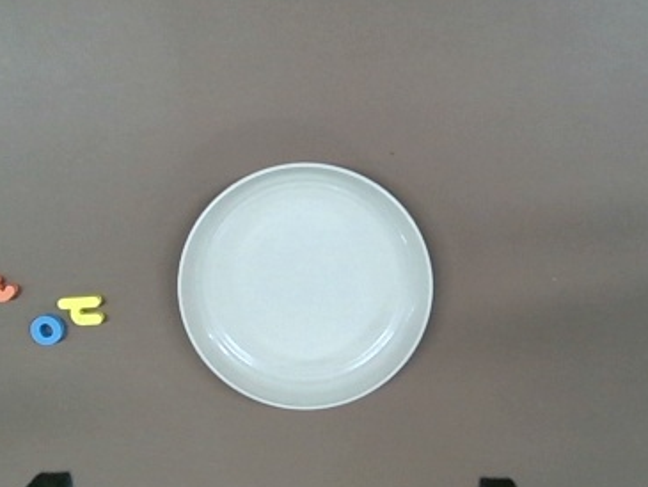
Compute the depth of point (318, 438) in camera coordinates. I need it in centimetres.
about 58.5 centimetres

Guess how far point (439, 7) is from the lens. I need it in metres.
about 0.519 metres

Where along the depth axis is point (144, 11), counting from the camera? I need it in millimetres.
about 516 millimetres

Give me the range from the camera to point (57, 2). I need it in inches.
about 20.2 inches

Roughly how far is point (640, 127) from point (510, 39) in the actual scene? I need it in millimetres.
about 125 millimetres

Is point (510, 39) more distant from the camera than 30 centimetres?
yes

